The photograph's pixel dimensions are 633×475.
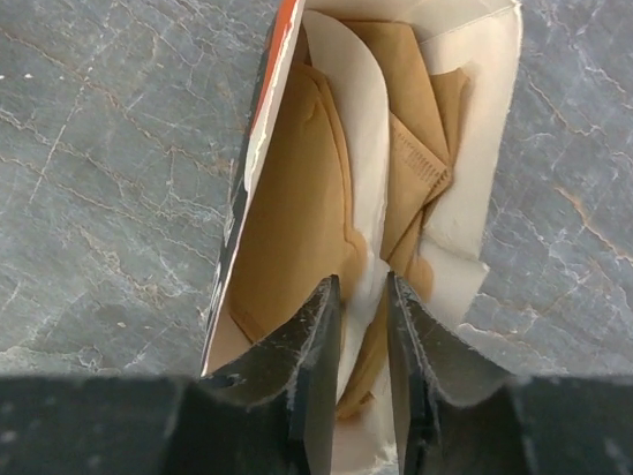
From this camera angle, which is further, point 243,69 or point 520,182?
point 520,182

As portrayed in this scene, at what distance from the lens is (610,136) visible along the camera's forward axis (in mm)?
272

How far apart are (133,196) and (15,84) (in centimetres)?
6.5

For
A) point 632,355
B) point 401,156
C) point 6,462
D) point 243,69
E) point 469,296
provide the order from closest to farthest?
point 6,462
point 469,296
point 401,156
point 243,69
point 632,355

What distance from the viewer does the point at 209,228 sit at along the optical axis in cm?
25.1

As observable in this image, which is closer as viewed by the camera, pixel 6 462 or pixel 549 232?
pixel 6 462

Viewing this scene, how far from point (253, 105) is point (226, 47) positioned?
0.04m

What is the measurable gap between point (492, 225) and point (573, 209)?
53 millimetres

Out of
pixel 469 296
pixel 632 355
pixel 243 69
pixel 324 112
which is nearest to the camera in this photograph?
pixel 469 296

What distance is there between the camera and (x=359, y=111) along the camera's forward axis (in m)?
0.17

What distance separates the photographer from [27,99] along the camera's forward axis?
22.7cm

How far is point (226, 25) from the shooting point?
23.1cm

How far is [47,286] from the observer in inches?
9.69

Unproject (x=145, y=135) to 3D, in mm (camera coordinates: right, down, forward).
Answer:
(-77, -47, 237)

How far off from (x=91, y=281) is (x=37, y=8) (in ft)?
0.40

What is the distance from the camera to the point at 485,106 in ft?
0.43

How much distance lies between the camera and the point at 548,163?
0.27 metres

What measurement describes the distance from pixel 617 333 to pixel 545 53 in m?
0.18

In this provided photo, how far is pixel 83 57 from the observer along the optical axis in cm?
22.7

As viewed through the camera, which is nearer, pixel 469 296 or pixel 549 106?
pixel 469 296

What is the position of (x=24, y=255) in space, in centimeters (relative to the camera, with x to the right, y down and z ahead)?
(-13.2, 0.8, 24.2)

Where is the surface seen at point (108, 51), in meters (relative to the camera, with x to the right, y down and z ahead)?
(-0.090, -0.082, 0.227)

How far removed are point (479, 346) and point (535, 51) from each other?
17.0 cm
